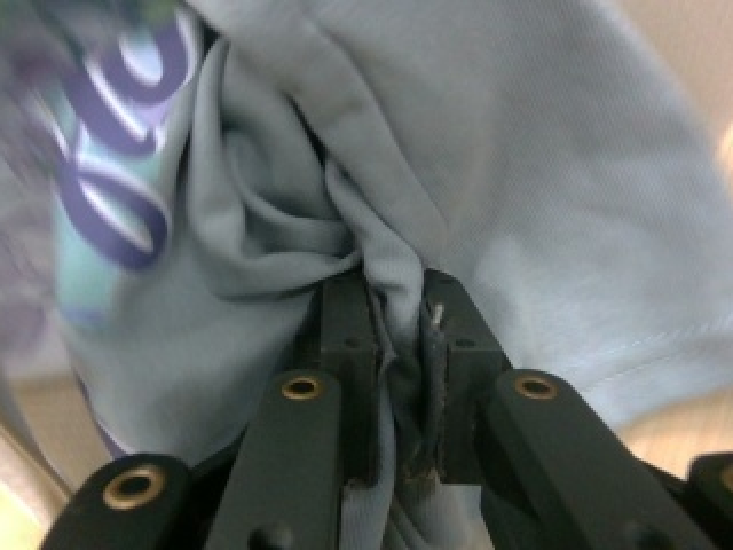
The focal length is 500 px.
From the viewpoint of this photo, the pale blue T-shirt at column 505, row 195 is 10.4 centimetres away.
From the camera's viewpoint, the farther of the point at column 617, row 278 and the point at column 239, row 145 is the point at column 617, row 278.
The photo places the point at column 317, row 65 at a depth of 8.7 centimetres.
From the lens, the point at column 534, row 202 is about 10.7 centimetres away.
